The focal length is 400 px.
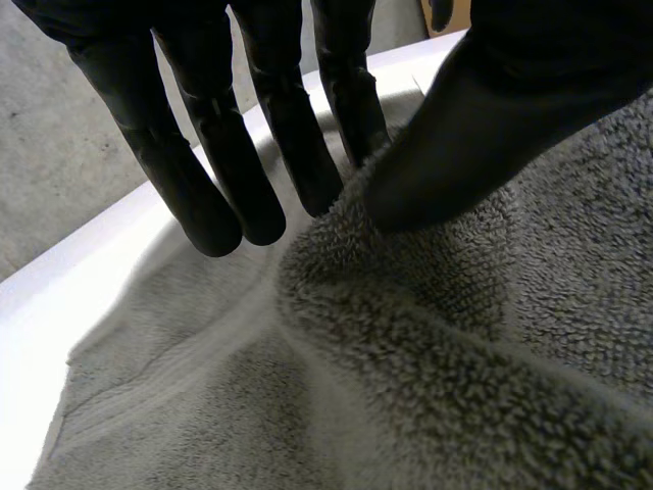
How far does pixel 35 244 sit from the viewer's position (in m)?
0.566

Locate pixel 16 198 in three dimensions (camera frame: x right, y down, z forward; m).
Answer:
(-0.428, -0.069, 0.546)

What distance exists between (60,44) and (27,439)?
0.549m

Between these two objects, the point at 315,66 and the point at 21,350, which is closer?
the point at 21,350

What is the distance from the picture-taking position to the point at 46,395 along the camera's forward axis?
0.279 m

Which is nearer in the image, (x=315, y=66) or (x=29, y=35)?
(x=29, y=35)

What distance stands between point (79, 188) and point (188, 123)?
0.705ft

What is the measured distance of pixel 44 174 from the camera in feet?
1.858

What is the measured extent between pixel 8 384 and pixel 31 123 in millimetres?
404

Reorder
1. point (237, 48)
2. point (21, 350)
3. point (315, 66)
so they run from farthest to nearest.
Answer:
1. point (315, 66)
2. point (237, 48)
3. point (21, 350)

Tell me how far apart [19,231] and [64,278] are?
6.95 inches

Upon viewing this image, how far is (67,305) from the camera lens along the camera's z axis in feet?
1.258

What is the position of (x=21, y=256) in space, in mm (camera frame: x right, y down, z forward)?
(-429, 12, 557)

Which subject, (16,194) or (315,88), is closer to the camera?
(16,194)

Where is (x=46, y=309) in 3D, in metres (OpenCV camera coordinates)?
(-0.281, 0.062, 0.397)

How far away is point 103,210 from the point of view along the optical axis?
624mm

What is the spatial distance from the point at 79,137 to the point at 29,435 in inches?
18.87

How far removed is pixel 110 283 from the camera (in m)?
0.386

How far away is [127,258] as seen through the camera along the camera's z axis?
1.376 feet

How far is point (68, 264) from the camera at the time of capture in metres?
0.481

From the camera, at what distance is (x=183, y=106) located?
0.697 meters

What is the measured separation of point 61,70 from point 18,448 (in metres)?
0.532

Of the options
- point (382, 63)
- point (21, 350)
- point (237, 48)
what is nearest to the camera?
point (21, 350)
